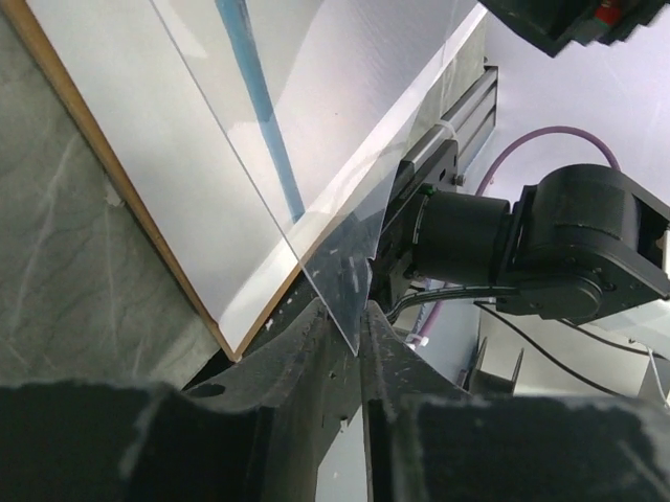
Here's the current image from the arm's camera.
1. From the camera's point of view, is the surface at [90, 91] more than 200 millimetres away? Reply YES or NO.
NO
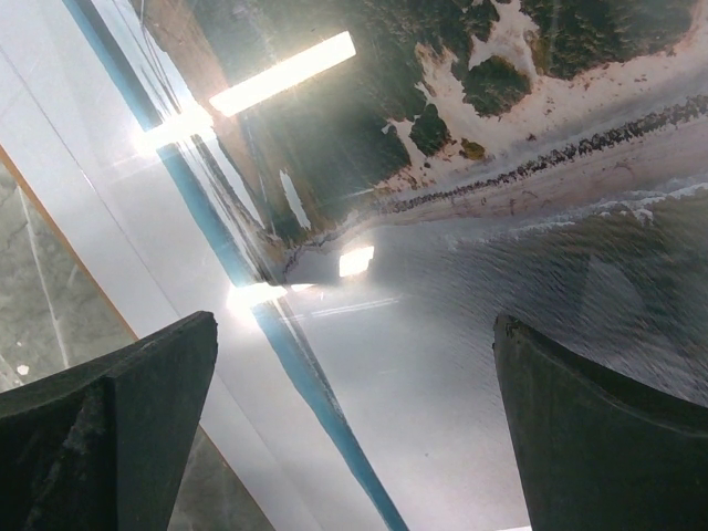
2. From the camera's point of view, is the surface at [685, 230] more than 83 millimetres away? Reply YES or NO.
YES
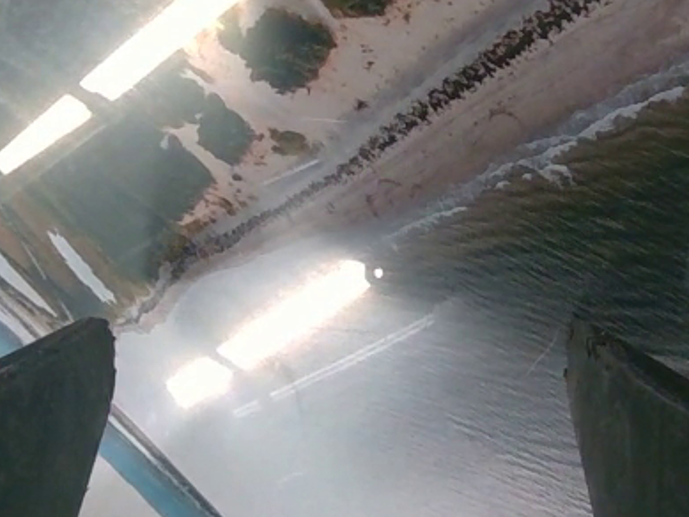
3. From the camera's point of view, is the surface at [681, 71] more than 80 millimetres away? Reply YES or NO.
YES
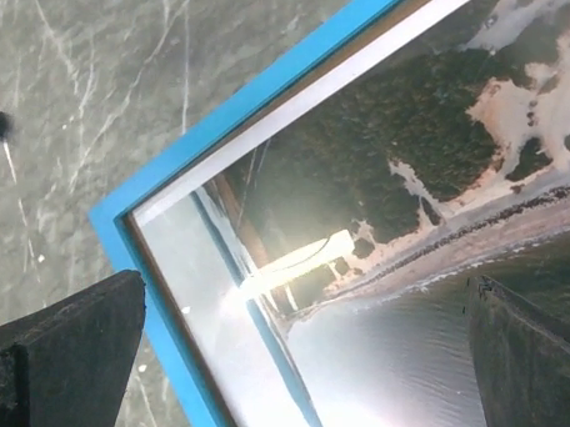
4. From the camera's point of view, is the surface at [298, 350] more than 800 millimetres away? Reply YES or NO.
NO
